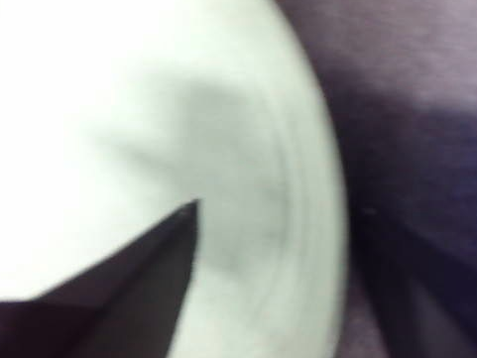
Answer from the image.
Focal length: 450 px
How much left-right adjustment before the fingers are lined up with the plate at (x=102, y=81)? Use cm. Answer in a sentence.
The sideways correction needed to align the end effector with the plate at (x=102, y=81) is 6.4 cm to the left.

For this image, determine the depth of the plate at (x=102, y=81). Use cm. Answer in a sentence.
From the lens, the plate at (x=102, y=81) is about 16.2 cm away.

